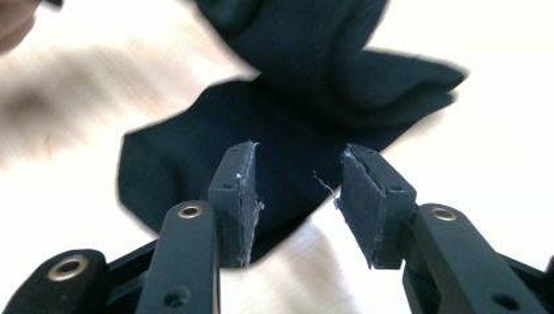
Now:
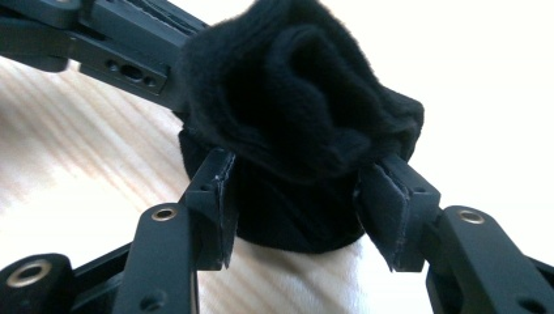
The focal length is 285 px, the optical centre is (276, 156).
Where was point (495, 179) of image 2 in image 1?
[470, 137]
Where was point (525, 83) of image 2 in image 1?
[516, 64]
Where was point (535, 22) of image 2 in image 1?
[538, 14]
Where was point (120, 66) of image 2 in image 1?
moved
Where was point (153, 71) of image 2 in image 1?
moved
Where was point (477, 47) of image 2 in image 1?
[477, 34]
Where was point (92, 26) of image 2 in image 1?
moved
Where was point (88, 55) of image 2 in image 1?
moved
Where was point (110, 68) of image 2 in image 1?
moved
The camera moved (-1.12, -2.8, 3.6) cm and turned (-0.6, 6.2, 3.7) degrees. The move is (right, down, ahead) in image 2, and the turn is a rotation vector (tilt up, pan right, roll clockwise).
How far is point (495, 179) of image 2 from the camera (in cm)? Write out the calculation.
Match in image 1: (470, 137)
Lens distortion: small
Without the rotation = (470, 137) rotated by (0.6, -6.2, -3.7) degrees = (426, 125)
Parallax in x = 426 - 495 = -69 px
Pixels from centre = 426 - 276 = 150 px
Depth = (focal length * move right - pixels from centre * move ahead) / parallax = (285 * (-1.12) - 150 * 3.6) / (-69) = (-319.2 - 540) / (-69) = -859.2 / (-69) = 12.5 cm
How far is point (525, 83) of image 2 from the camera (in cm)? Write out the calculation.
Match in image 1: (516, 64)
Lens distortion: small
Without the rotation = (516, 64) rotated by (0.6, -6.2, -3.7) degrees = (462, 55)
Parallax in x = 462 - 525 = -63 px
Pixels from centre = 462 - 276 = 186 px
Depth = (focal length * move right - pixels from centre * move ahead) / parallax = (285 * (-1.12) - 186 * 3.6) / (-63) = (-319.2 - 669.6) / (-63) = -988.8 / (-63) = 15.7 cm
